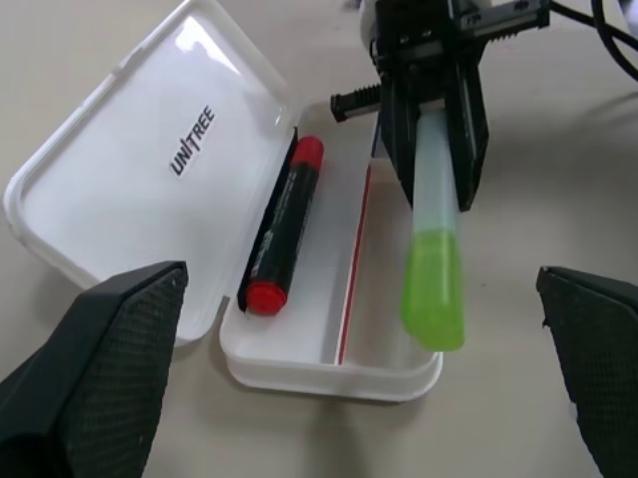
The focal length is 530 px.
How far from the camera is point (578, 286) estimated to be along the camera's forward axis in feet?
0.29

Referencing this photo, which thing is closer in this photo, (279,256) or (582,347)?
(582,347)

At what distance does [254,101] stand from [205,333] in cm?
12.9

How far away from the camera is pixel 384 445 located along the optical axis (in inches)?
7.09

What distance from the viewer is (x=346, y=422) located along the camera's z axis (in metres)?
0.19

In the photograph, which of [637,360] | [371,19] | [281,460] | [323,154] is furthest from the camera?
[323,154]

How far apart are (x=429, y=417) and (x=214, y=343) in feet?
0.30

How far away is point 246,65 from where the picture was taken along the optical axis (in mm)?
280

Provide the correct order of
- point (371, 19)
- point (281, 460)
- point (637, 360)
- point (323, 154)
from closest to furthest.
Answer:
point (637, 360), point (281, 460), point (371, 19), point (323, 154)

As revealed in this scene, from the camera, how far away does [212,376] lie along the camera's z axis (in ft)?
0.68

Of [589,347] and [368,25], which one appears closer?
[589,347]

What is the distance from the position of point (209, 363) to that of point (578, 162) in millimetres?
216

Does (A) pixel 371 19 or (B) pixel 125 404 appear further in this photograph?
(A) pixel 371 19

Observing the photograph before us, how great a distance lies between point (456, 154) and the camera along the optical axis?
0.708 ft

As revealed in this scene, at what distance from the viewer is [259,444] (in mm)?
186

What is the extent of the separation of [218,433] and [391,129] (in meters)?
0.14

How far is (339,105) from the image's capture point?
11.35 inches

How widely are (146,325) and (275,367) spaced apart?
0.394ft

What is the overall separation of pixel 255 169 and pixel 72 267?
0.11 meters

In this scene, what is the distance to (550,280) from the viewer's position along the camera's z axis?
3.86 inches

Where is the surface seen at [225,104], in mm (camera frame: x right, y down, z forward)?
(-46, -67, 261)

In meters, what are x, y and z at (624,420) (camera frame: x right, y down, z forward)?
(0.044, 0.026, 0.073)

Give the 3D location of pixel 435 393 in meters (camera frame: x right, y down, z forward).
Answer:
(0.043, 0.057, 0.191)
